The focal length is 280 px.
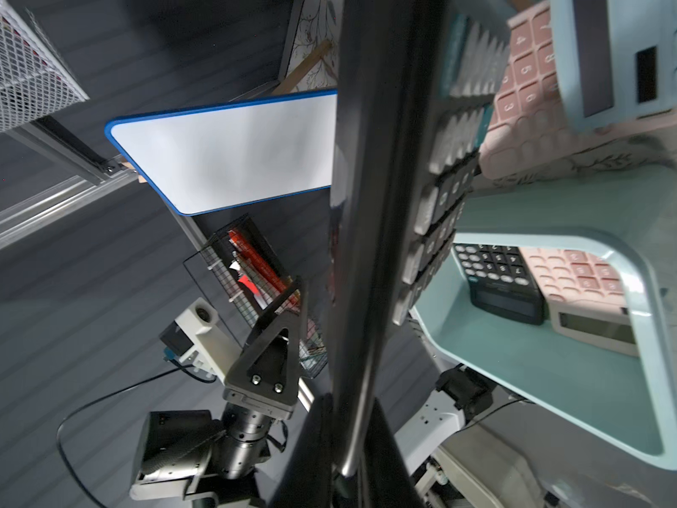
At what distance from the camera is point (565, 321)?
347mm

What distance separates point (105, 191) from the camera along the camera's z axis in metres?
0.643

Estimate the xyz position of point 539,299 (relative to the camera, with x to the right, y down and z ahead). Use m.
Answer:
(0.263, 0.056, 0.363)

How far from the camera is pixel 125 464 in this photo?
2.130 ft

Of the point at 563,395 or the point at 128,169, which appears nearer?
the point at 563,395

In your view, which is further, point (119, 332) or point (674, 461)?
point (119, 332)

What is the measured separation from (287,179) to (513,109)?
0.330 m

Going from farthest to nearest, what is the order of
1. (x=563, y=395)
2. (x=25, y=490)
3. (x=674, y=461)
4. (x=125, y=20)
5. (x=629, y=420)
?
(x=25, y=490), (x=125, y=20), (x=563, y=395), (x=629, y=420), (x=674, y=461)

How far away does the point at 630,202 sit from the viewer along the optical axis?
20.1cm

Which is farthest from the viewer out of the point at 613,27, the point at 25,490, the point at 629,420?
the point at 25,490

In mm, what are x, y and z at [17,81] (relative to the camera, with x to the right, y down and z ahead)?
(-248, -124, 226)

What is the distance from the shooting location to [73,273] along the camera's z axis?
63.0cm

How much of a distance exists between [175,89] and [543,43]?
1.948ft

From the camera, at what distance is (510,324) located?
16.23 inches

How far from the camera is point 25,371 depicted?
602 millimetres

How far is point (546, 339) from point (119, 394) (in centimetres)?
82.7

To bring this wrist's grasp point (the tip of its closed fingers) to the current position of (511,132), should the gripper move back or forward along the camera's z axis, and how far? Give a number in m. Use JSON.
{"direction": "forward", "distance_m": 0.157}

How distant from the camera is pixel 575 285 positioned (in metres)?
0.308

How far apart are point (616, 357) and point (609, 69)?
0.916ft

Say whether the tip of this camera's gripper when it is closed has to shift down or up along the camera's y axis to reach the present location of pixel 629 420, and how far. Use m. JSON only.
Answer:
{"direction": "down", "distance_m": 0.097}

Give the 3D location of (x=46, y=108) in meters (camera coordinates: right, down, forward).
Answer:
(-0.265, -0.123, 0.266)

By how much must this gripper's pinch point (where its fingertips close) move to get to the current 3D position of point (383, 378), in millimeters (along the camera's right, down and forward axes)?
(131, 301, 765)

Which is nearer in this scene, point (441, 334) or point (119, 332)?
point (441, 334)

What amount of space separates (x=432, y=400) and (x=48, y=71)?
65.1cm

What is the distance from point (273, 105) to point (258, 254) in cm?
34.1

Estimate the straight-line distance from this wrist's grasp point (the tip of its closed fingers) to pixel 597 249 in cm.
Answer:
18.4

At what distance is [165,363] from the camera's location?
677 millimetres
